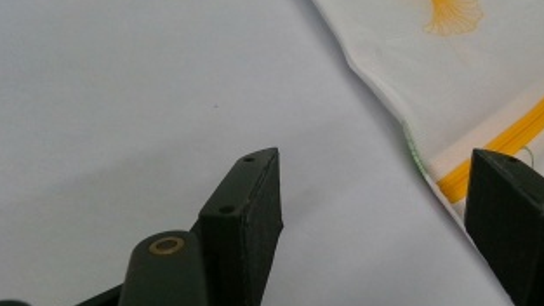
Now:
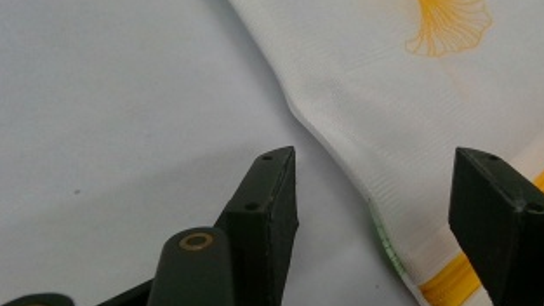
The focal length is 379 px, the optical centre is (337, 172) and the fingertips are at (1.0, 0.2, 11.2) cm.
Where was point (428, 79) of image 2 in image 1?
[440, 51]
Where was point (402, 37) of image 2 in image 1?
[420, 22]
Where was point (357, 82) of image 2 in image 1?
[392, 48]
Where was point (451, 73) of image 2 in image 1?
[455, 48]
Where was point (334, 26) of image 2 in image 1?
[374, 11]
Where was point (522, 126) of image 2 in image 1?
[507, 87]
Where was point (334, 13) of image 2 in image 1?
[373, 2]
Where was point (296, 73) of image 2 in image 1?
[351, 38]
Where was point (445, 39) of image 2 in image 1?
[450, 25]
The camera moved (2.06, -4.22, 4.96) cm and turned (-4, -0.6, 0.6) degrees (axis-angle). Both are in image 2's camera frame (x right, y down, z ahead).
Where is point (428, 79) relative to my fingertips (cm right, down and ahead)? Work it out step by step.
In image 1: (440, 51)
Lens distortion: small
With the camera's turn undone = (440, 51) rotated by (4, 0.6, -0.6) degrees = (446, 20)
Shift in y = 20 - 79 = -59 px
Pixels from centre = 20 - 172 = -152 px
Depth = (focal length * move down - pixels from centre * move ahead) / shift = (379 * (-4.22) - (-152) * 4.96) / (-59) = (-1599.38 - (-753.92)) / (-59) = -845.46 / (-59) = 14.3 cm
Right of the camera = (x - centre x) * depth / focal length = (428 - 337) * 14.3 / 379 = 3.4 cm
Down from the camera = (y - centre y) * depth / focal length = (79 - 172) * 14.3 / 379 = -3.5 cm
From the fingertips = (right, down, depth) - fingertips = (3.4, -3.5, 14.3) - (1.0, 0.2, 11.2) = (2.4, -3.7, 3.1) cm
Between the fingers? no
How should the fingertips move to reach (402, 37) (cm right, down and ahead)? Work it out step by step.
In image 1: (420, 22)
Lens distortion: small
With the camera's turn undone = (420, 22) rotated by (4, 0.6, -0.6) degrees = (425, -11)
Shift in y = -11 - 37 = -48 px
Pixels from centre = -11 - 172 = -183 px
Depth = (focal length * move down - pixels from centre * move ahead) / shift = (379 * (-4.22) - (-183) * 4.96) / (-48) = (-1599.38 - (-907.68)) / (-48) = -691.7 / (-48) = 14.4 cm
Right of the camera = (x - centre x) * depth / focal length = (402 - 337) * 14.4 / 379 = 2.5 cm
Down from the camera = (y - centre y) * depth / focal length = (37 - 172) * 14.4 / 379 = -5.1 cm
From the fingertips = (right, down, depth) - fingertips = (2.5, -5.1, 14.4) - (1.0, 0.2, 11.2) = (1.5, -5.3, 3.2) cm
Between the fingers? no
